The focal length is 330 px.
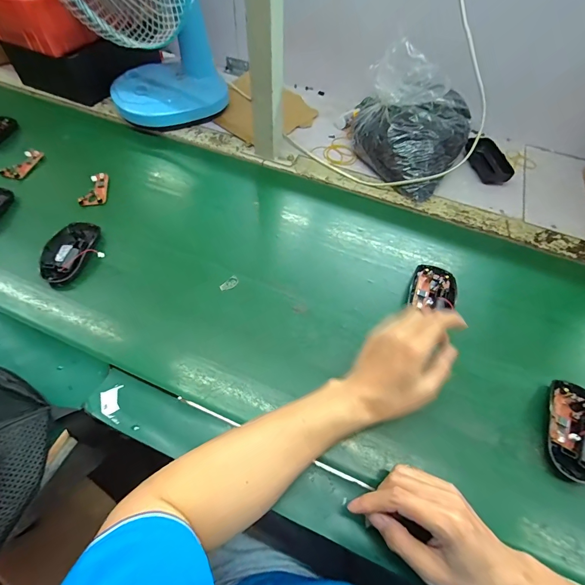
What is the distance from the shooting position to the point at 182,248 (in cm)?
48.7

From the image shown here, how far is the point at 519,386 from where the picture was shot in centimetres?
39.4

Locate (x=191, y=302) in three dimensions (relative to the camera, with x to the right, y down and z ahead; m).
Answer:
(-0.137, 0.014, 0.452)

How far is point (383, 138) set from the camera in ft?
1.77

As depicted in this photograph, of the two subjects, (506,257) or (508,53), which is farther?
(508,53)

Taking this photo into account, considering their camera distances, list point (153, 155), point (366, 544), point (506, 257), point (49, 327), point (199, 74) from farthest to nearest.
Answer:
point (199, 74), point (153, 155), point (506, 257), point (49, 327), point (366, 544)

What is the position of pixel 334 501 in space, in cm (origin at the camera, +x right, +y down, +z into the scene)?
(4.1, 20.1, 32.0)

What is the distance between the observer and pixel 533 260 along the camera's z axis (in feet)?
1.62

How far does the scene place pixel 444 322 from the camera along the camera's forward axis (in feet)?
1.08

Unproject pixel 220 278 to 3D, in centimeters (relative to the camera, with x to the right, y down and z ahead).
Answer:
(-10.2, -2.0, 47.0)

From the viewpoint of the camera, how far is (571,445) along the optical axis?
13.86 inches

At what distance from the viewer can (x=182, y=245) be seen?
48.9 centimetres

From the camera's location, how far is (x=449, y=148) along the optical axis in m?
0.55

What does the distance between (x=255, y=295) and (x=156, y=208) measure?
0.730 ft

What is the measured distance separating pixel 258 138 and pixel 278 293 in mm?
295

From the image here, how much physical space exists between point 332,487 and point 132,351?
273 millimetres

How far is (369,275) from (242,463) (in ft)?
0.97

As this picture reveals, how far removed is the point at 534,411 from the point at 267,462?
0.31 metres

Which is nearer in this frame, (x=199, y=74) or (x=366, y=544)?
(x=366, y=544)

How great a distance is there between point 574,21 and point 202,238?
2.399ft

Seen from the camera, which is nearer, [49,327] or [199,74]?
[49,327]

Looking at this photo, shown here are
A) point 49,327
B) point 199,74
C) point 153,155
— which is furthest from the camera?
point 199,74

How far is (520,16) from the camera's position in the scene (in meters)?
0.65
